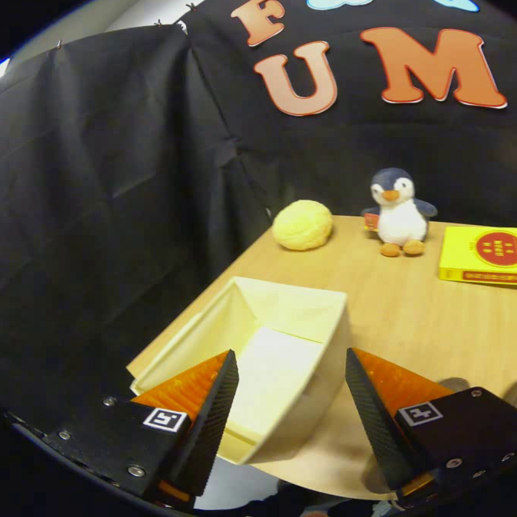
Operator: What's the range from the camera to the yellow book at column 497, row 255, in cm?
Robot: 39.2 centimetres.
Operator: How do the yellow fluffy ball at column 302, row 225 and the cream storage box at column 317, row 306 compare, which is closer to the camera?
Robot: The cream storage box.
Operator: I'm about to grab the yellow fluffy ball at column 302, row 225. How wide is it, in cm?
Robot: 16.9 centimetres.
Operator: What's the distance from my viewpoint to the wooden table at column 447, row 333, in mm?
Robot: 358 millimetres.
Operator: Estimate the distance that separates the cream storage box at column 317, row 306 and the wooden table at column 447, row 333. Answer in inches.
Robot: 10.1 inches.
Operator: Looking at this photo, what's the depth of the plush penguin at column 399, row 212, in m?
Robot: 0.552 metres.
